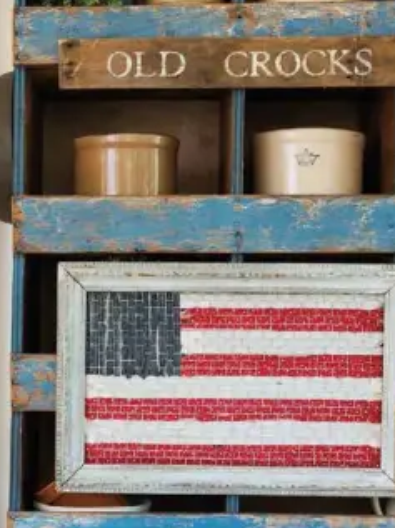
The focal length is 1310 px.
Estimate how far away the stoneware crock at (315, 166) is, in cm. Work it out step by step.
Endpoints: (253, 161), (363, 161)
True span: about 18.3 cm
Span in pixels = 363 - 253 = 110 px
Distance from the camera = focal length * true span / span in pixels = 1310 * 18.3 / 110 = 217.9 cm
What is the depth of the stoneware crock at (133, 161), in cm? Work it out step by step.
Endpoints: (74, 165), (177, 165)
True span: about 17.1 cm
Span in pixels = 177 - 74 = 103 px
Distance from the camera = focal length * true span / span in pixels = 1310 * 17.1 / 103 = 217.5 cm
